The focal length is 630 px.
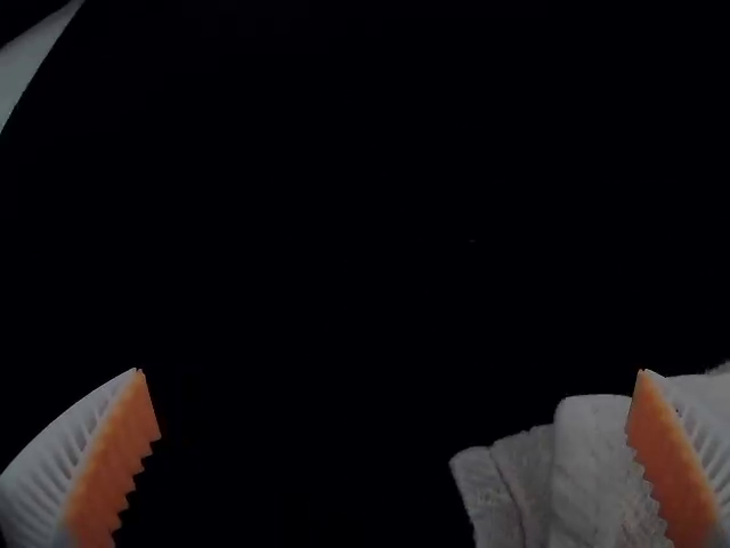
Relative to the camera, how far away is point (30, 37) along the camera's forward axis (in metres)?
0.561

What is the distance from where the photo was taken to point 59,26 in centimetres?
56.1

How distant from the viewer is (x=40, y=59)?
0.505 metres
